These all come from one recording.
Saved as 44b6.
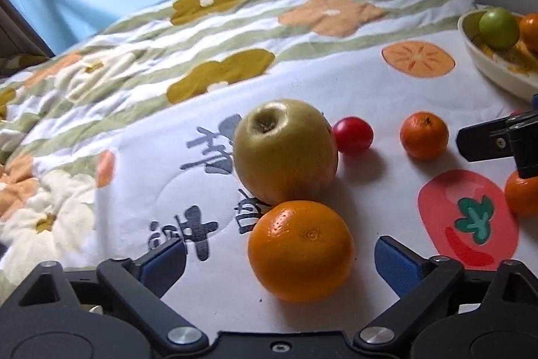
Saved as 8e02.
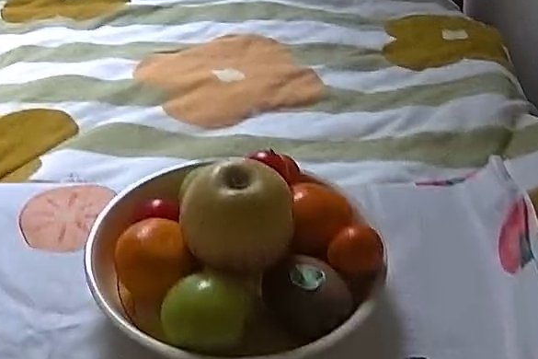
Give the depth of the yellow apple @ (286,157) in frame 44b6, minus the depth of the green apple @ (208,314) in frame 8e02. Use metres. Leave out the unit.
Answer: -0.20
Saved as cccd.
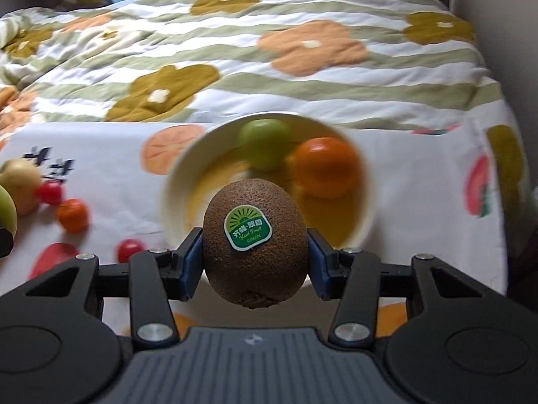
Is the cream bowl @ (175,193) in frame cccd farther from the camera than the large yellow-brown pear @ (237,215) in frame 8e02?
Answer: no
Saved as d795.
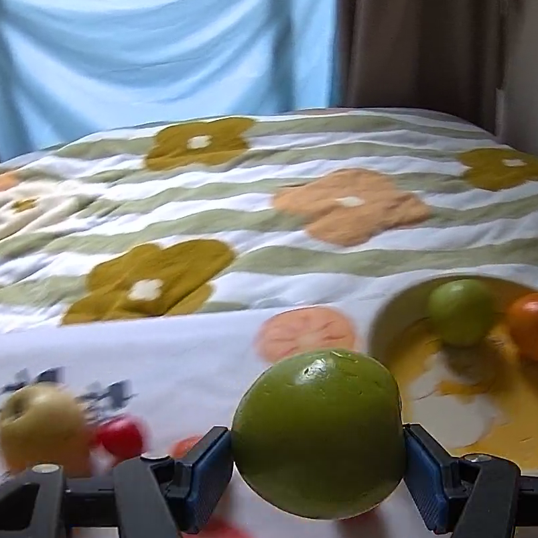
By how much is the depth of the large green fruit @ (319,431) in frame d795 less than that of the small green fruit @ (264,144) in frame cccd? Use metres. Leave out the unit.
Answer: 0.20
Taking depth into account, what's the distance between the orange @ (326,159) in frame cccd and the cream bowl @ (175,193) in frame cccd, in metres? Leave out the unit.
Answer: 0.15
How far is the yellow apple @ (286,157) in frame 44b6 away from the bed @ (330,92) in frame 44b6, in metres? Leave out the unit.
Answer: 0.14
